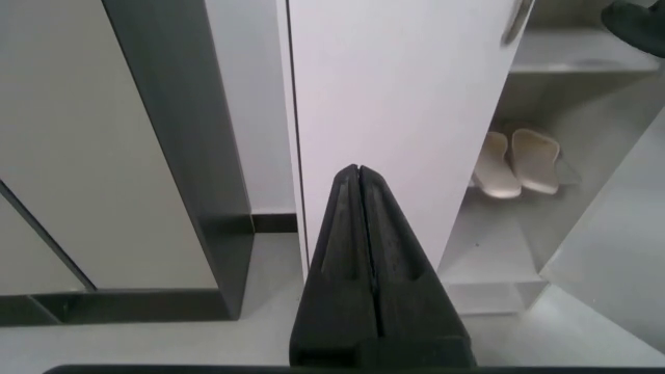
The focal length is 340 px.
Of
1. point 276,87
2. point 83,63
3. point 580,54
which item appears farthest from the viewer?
point 276,87

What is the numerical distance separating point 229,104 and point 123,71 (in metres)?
0.338

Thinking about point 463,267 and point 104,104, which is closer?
point 104,104

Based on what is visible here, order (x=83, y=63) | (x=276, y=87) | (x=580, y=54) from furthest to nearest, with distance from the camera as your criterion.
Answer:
(x=276, y=87), (x=580, y=54), (x=83, y=63)

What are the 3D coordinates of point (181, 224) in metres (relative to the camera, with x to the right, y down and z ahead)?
(-0.236, 0.052, 0.549)

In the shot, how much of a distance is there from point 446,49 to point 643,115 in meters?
0.316

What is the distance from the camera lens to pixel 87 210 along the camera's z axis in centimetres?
52.4

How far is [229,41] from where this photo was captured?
2.057 feet

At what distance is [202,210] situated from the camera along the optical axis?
1.860 feet

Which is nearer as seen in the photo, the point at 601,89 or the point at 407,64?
the point at 407,64

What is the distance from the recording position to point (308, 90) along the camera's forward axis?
1.296ft

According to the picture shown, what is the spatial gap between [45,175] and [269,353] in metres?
0.524

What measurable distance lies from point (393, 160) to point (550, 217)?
406mm

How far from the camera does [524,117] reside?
70.5cm

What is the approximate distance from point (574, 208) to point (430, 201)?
0.917 ft

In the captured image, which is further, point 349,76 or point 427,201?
point 427,201

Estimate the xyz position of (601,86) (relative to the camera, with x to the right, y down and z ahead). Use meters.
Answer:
(0.430, -0.166, 0.529)

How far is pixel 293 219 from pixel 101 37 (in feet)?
2.111

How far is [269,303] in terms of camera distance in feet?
2.663

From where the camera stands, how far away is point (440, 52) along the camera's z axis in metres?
0.368

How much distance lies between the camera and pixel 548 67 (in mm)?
442

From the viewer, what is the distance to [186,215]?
53.4cm

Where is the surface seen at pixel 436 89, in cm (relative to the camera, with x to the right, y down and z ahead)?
(12.7, -12.0, 39.7)
